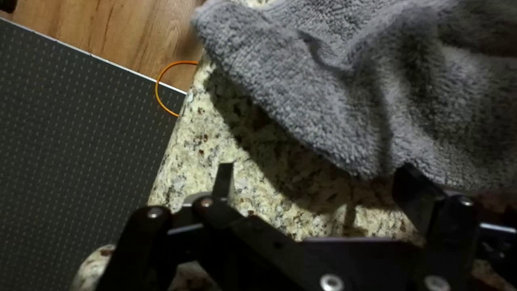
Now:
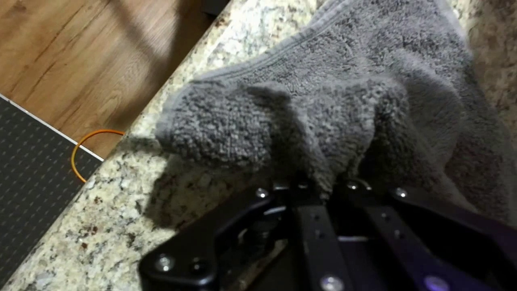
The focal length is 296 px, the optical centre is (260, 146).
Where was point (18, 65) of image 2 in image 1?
[85, 18]
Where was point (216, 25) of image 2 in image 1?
out of view
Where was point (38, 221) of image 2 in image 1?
[148, 153]
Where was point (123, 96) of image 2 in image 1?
[181, 24]
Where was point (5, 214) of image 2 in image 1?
[123, 152]
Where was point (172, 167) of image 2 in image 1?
hidden
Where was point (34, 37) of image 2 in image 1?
out of view
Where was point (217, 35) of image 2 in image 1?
out of view
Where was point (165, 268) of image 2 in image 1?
on the gripper
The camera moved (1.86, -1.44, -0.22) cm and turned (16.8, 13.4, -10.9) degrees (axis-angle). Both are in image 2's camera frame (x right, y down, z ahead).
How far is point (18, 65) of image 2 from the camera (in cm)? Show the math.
Same point in image 1: (85, 18)
Lens distortion: small
With the camera's turn undone = (85, 18) rotated by (-16.8, -13.4, 10.9) degrees = (24, 61)
Disparity in x = 24 - 18 = 6 px, too small to triangulate
Depth by eye ≈ 92.7 cm
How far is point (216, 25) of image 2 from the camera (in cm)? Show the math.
Same point in image 1: out of view, so can't triangulate
Depth by eye ≈ 23.8 cm
